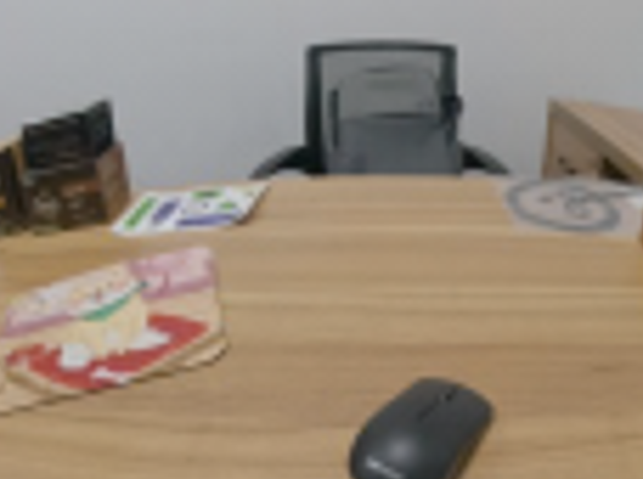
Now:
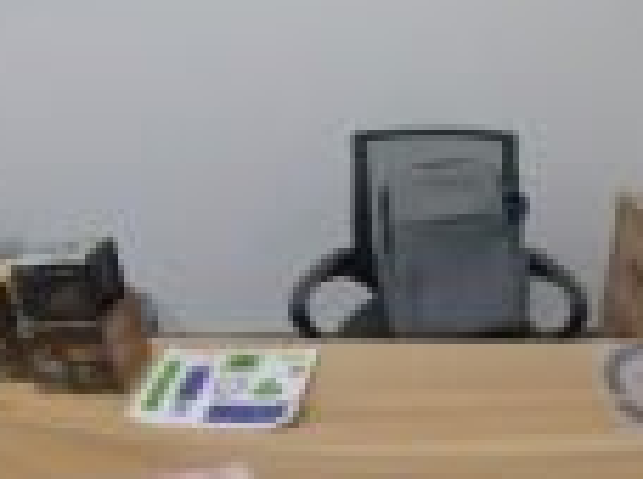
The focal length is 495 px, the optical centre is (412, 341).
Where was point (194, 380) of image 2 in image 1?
[166, 208]
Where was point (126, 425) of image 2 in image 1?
[109, 238]
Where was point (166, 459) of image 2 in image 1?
[141, 251]
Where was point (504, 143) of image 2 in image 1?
[444, 54]
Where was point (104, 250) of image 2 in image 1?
[99, 108]
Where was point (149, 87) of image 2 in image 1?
[122, 18]
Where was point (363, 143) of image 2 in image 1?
[316, 55]
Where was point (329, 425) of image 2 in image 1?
[273, 221]
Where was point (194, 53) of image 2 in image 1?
out of view
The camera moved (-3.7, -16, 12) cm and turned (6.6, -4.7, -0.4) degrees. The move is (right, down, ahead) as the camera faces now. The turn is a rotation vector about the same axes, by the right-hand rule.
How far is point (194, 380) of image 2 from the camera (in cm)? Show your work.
Match in image 1: (166, 208)
Lens distortion: too large to triangulate
Estimated depth ~ 53.0 cm
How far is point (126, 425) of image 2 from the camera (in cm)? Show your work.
Match in image 1: (109, 238)
Lens distortion: too large to triangulate
Estimated depth ~ 46.0 cm
